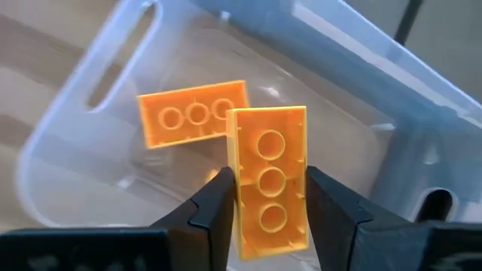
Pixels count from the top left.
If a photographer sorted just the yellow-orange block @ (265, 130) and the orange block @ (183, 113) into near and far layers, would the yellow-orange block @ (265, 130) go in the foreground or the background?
the foreground
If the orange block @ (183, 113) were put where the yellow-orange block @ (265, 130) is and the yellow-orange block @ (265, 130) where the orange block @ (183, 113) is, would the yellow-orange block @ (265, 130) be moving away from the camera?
yes
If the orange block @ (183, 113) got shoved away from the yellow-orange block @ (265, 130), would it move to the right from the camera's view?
no
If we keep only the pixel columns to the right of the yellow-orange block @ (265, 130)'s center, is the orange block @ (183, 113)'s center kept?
no
